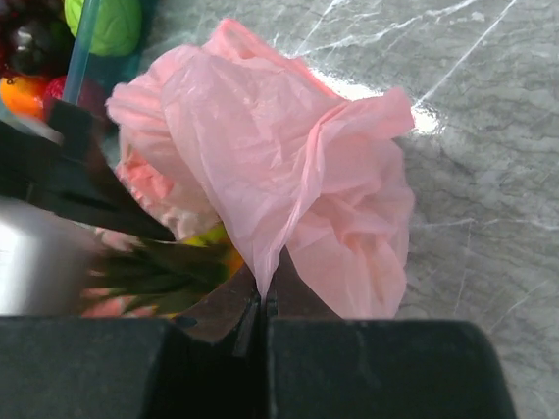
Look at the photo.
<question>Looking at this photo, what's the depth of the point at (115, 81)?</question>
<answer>Maybe 41.0 centimetres.</answer>
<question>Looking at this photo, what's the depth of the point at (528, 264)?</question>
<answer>Maybe 24.0 centimetres.</answer>
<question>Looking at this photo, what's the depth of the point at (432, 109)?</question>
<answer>Maybe 26.4 centimetres.</answer>
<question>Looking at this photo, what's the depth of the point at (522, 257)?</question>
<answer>Maybe 24.1 centimetres.</answer>
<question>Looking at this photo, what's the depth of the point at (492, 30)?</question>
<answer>Maybe 24.4 centimetres.</answer>
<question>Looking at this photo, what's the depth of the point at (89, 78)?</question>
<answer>Maybe 38.4 centimetres.</answer>
